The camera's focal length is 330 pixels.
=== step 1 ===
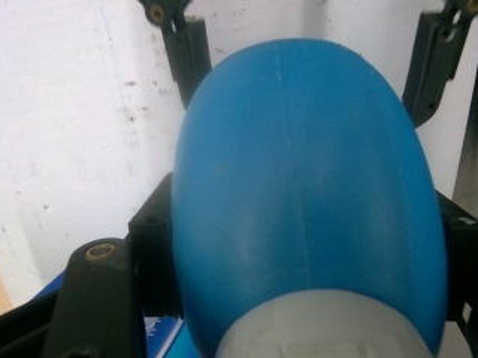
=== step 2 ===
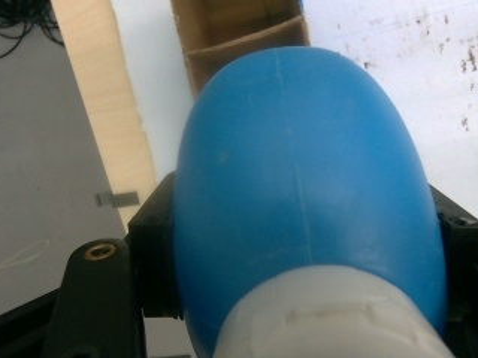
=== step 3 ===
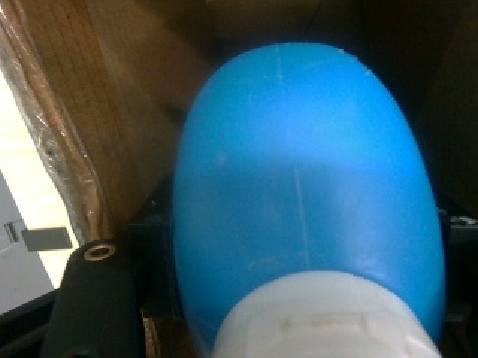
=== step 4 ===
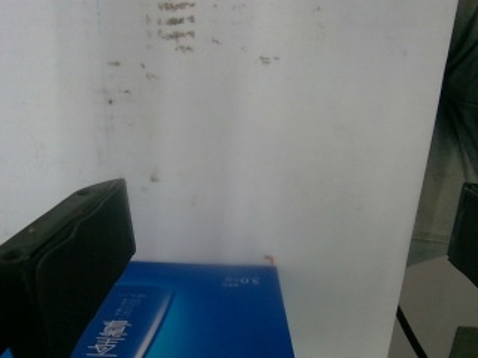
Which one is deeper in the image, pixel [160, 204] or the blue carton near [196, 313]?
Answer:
Pixel [160, 204].
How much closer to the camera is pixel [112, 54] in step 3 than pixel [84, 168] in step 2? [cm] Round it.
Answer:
113 centimetres.
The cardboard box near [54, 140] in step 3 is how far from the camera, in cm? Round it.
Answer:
About 7 centimetres.
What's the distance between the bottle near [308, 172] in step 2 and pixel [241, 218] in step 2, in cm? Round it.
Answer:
About 2 centimetres.
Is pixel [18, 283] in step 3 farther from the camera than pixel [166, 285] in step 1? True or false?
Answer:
True.
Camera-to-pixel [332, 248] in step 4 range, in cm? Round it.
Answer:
About 32 centimetres.
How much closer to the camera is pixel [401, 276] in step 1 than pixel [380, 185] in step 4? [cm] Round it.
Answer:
24 centimetres.
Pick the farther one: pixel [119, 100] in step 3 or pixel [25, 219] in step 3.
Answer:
Pixel [25, 219] in step 3.
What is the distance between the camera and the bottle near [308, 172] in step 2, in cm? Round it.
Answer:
About 7 centimetres.
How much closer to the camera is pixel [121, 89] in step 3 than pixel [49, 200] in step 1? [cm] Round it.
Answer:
26 centimetres.
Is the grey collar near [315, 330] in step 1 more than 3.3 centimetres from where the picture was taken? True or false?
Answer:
True.
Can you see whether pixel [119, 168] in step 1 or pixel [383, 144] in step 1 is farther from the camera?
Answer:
Pixel [119, 168] in step 1.
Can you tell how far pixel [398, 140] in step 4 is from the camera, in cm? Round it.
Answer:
About 29 centimetres.
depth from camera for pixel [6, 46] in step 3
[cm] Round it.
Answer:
About 6 centimetres.
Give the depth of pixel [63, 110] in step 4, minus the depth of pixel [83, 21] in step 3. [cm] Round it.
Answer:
21 centimetres.
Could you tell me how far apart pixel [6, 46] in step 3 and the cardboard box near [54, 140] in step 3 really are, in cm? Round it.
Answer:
About 2 centimetres.
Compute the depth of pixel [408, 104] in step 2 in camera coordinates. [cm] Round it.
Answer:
About 40 centimetres.
